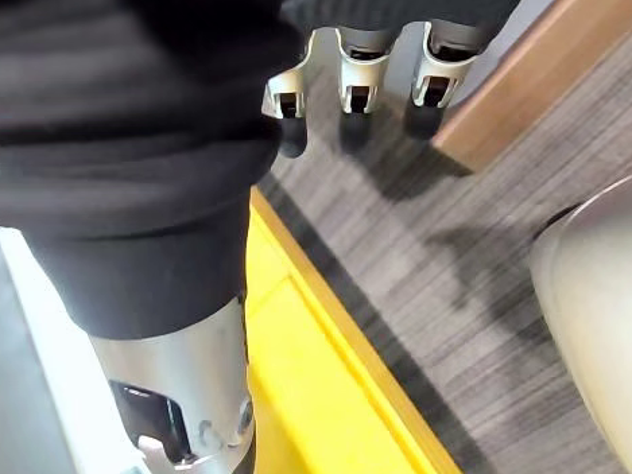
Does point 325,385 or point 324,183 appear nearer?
point 325,385

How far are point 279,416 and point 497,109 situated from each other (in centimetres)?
47.1

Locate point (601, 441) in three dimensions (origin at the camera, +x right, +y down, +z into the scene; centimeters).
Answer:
(36.0, 25.8, 53.3)

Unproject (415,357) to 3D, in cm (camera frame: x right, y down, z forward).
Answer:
(16.0, 19.3, 66.5)

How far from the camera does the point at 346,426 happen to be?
490mm

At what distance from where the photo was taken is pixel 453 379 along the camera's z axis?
2.077 ft

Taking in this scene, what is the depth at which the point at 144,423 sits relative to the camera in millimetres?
69

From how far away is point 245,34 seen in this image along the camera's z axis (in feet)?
0.169

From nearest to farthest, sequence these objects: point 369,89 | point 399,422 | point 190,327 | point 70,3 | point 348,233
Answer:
point 70,3 < point 190,327 < point 369,89 < point 399,422 < point 348,233

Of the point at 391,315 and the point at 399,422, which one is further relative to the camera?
the point at 391,315

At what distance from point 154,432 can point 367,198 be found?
66.4 cm

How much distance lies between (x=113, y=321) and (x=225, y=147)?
3.1cm

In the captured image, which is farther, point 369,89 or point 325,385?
point 325,385

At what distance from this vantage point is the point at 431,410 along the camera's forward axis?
65.0cm

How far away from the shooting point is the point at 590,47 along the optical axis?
0.527 meters

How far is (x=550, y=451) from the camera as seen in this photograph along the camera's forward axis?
0.563m

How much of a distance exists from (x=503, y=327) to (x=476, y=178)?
21.9 cm

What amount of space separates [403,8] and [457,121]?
0.412 metres

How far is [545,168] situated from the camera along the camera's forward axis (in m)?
0.571

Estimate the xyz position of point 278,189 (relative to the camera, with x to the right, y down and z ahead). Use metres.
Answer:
(-0.076, -0.097, 0.823)

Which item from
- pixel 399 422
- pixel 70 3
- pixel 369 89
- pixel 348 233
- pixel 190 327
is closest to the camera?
pixel 70 3

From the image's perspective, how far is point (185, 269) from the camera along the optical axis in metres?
0.059
